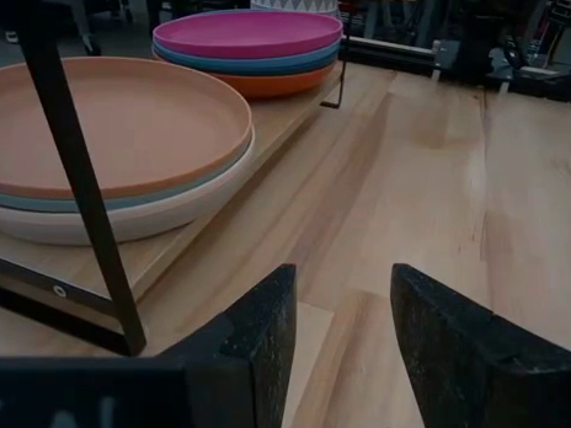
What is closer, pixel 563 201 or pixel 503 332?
pixel 503 332

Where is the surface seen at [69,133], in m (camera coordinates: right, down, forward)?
(-0.074, -0.028, 0.142)

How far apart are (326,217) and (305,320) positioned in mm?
107

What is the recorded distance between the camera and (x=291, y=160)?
1.313 feet

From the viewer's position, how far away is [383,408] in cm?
19.9

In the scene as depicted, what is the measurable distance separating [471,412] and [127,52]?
3.836 m

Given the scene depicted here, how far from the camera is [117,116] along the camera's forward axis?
0.296m

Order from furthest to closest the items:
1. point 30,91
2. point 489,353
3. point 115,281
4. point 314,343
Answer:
point 30,91 → point 314,343 → point 115,281 → point 489,353

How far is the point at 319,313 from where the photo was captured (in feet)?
0.811

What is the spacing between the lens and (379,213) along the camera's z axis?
0.335m

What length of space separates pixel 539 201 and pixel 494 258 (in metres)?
0.117

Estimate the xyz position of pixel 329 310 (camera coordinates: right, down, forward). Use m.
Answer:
(0.028, 0.061, 0.249)

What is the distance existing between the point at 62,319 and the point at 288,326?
19.8cm

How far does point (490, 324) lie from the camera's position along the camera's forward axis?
2.67 inches

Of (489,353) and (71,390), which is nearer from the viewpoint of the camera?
(71,390)

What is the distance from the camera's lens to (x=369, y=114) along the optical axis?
511 mm

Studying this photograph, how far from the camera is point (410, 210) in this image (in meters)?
0.339

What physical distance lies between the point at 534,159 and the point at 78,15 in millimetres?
3787

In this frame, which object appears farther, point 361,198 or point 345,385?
point 361,198

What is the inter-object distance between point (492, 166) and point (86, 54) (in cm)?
365.1

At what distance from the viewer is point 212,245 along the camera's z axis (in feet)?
0.959

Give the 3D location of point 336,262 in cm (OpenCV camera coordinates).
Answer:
(3.7, 3.5, 28.4)

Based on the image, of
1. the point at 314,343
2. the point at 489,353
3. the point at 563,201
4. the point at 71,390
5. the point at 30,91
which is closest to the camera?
the point at 71,390
